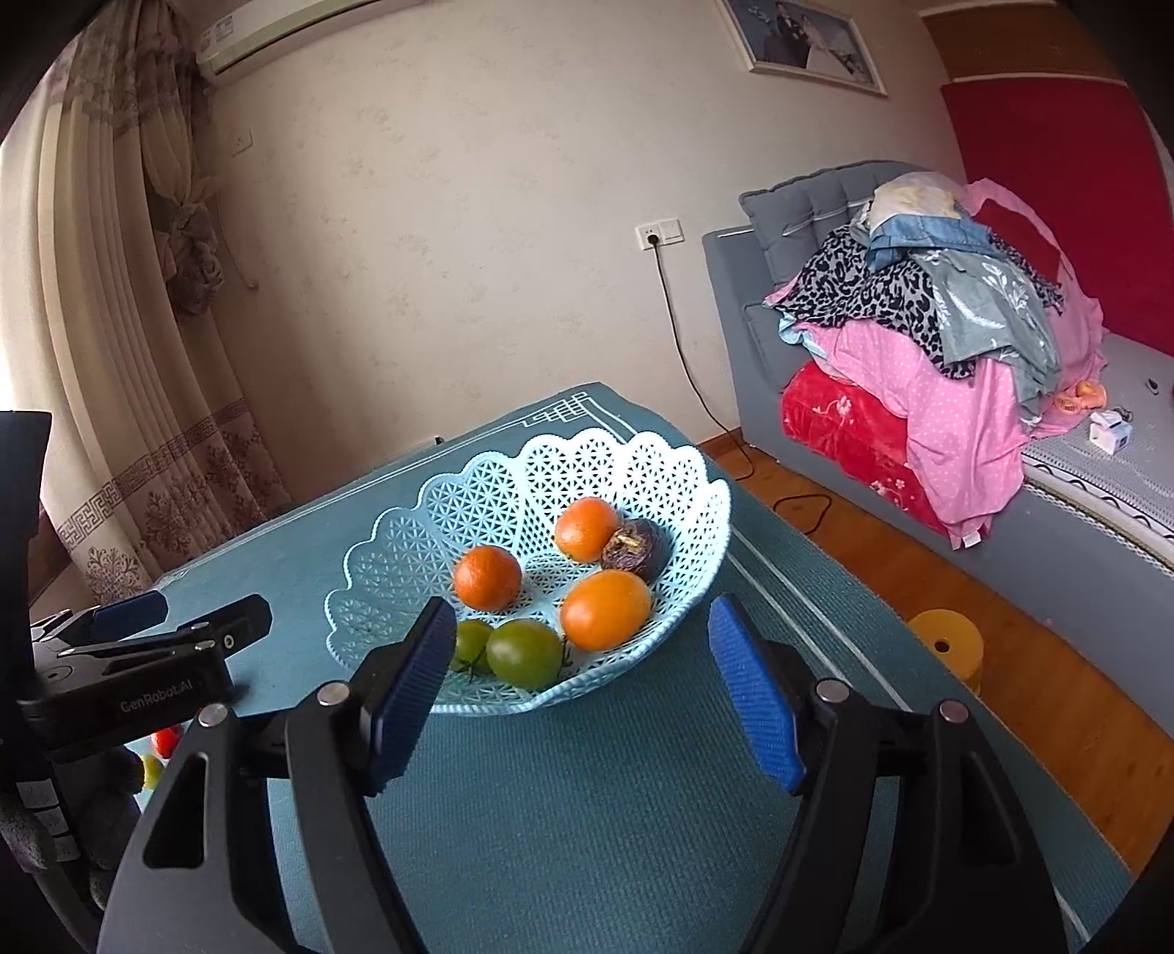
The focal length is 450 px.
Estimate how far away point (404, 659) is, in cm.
8.4
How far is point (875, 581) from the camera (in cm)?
101.3
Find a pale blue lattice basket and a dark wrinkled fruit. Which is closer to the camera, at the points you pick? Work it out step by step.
Pale blue lattice basket: at (382, 543), depth: about 26.7 cm
Dark wrinkled fruit: at (634, 547), depth: about 23.1 cm
Depths: 23.1 < 26.7
Answer: dark wrinkled fruit
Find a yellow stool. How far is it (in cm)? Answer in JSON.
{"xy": [946, 646], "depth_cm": 63.9}
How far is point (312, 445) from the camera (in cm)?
135.4
